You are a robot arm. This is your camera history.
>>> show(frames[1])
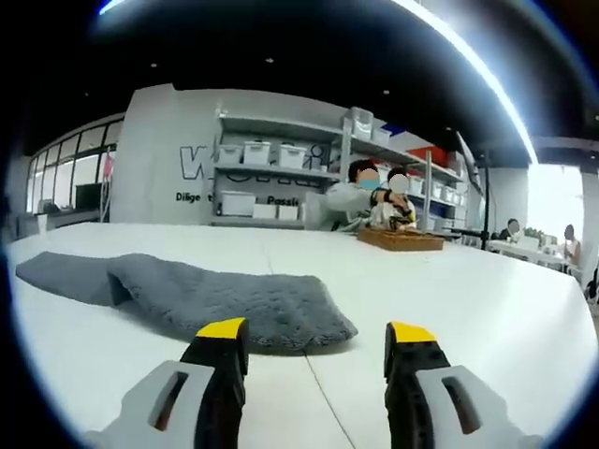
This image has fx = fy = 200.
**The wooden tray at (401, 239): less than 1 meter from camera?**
yep

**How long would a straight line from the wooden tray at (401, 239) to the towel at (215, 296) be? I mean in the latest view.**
0.62 meters

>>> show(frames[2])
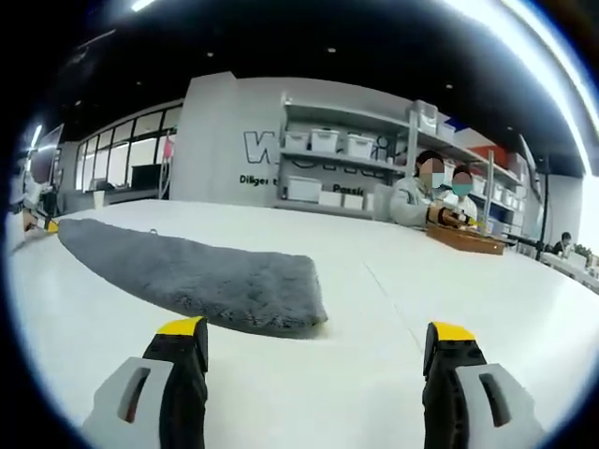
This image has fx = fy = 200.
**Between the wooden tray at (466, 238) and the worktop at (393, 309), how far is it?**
0.57 meters

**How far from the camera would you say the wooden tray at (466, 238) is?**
0.54 meters

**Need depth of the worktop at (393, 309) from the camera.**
0.21 meters

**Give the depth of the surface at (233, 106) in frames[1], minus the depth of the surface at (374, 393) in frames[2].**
2.11 meters

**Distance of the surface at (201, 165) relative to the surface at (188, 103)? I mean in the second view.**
1.08 meters

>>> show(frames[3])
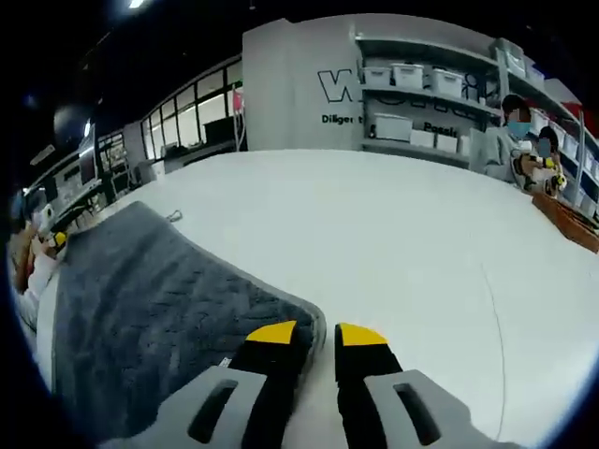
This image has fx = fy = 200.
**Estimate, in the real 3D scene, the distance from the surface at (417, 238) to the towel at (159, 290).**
0.31 meters

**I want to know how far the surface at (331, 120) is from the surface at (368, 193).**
2.34 meters

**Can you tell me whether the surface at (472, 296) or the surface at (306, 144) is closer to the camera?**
the surface at (472, 296)

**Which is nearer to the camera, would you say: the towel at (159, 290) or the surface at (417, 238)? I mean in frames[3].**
the towel at (159, 290)

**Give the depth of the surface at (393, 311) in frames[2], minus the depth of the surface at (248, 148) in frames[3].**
-2.52 meters

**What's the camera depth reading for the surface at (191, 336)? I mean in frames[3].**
0.12 meters

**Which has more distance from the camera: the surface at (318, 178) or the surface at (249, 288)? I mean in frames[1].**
the surface at (318, 178)

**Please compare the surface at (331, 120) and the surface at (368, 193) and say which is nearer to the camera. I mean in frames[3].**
the surface at (368, 193)

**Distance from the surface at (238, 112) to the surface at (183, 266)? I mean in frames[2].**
2.89 meters

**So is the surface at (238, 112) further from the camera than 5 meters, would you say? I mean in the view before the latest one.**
nope

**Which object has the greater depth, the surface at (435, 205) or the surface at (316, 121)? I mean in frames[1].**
the surface at (435, 205)

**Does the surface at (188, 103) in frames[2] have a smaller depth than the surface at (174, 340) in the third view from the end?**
nope

